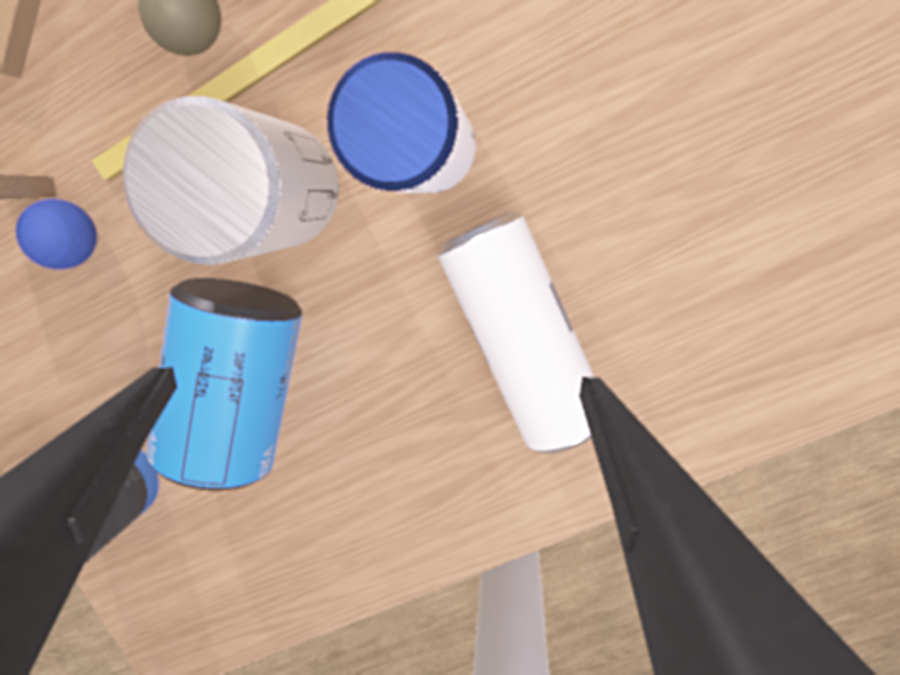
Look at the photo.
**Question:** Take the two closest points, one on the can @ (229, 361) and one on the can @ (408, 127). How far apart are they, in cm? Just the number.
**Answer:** 9.2

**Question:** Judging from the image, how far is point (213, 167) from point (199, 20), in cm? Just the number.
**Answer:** 11.6

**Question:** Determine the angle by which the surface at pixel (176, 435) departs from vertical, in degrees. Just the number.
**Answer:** 77

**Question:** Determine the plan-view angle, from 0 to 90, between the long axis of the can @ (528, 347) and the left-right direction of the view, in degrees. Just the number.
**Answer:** 65

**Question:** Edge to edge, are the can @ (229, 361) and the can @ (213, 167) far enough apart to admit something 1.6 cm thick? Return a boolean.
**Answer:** True

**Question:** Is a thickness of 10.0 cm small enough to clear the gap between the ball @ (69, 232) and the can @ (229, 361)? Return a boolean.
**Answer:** False

